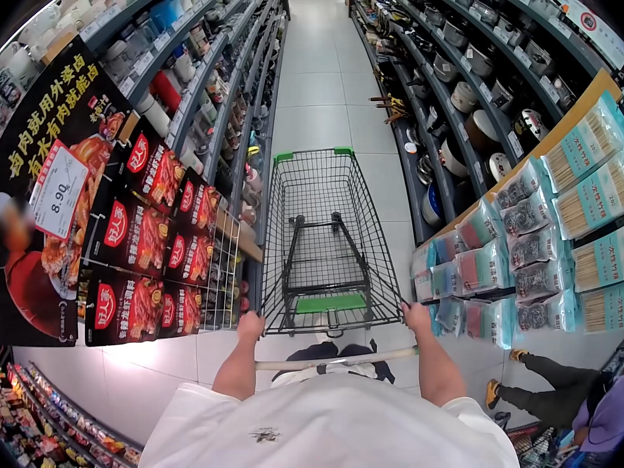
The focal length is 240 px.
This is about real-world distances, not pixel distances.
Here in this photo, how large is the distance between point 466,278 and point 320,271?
694 mm

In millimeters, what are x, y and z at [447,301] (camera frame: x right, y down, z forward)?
(603, 298, 924)

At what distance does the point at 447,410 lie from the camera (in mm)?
241

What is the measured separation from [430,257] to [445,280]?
24.7 cm

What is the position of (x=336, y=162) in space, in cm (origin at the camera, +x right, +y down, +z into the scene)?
(11.5, -33.7, 109.5)

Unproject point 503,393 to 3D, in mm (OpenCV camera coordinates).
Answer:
(1479, 1223, 1089)

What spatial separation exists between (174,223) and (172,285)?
6.92 inches

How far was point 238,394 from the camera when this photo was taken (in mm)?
323

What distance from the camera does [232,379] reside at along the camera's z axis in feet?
1.215

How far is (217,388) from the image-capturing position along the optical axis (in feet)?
1.103

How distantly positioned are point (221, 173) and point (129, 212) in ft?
2.514

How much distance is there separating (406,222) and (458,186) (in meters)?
0.598

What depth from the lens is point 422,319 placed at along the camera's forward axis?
0.602 metres

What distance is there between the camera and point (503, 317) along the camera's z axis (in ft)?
1.732

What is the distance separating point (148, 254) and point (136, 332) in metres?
0.184

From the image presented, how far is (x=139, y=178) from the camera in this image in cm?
42.8

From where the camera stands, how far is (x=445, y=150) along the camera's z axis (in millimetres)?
1180

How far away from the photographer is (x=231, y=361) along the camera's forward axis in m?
0.433
